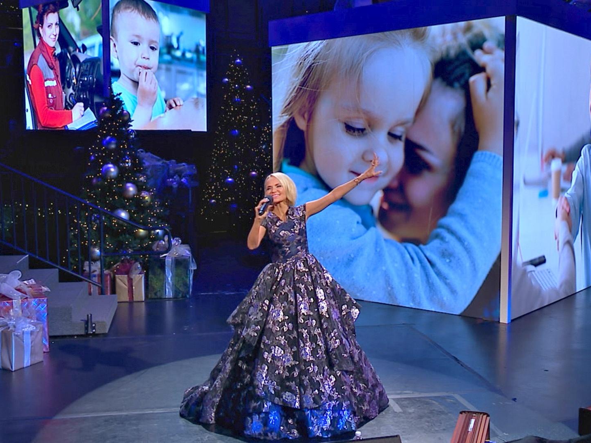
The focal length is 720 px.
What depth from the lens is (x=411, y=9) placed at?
25.0 feet

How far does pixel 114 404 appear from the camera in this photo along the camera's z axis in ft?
15.9

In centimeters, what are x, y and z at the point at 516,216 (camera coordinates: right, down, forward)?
(220, -5, 714)

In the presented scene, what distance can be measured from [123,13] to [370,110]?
5146 millimetres

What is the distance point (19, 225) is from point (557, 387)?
6.70m

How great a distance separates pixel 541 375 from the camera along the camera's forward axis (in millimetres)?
5445

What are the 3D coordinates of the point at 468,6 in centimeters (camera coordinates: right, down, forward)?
(172, -214, 717)

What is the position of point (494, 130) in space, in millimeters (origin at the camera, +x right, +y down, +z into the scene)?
(1979, -905, 7150)

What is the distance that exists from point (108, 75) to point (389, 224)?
534 cm

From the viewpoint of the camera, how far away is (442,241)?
7618 millimetres

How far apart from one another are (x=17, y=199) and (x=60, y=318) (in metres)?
4.10

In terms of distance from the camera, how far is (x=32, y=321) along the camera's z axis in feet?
19.7

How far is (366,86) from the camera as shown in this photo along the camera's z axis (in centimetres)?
805

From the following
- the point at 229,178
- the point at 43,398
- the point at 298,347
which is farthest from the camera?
the point at 229,178

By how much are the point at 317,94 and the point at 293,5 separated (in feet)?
17.7

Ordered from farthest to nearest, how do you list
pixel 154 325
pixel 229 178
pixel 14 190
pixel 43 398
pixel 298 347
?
pixel 229 178 → pixel 14 190 → pixel 154 325 → pixel 43 398 → pixel 298 347

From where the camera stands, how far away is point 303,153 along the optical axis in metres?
8.66

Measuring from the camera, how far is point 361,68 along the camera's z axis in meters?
8.09

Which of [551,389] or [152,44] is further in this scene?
[152,44]

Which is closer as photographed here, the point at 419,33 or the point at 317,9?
the point at 419,33

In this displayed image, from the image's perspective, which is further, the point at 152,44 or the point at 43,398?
the point at 152,44

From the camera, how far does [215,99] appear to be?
1318 centimetres

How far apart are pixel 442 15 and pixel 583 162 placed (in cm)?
277
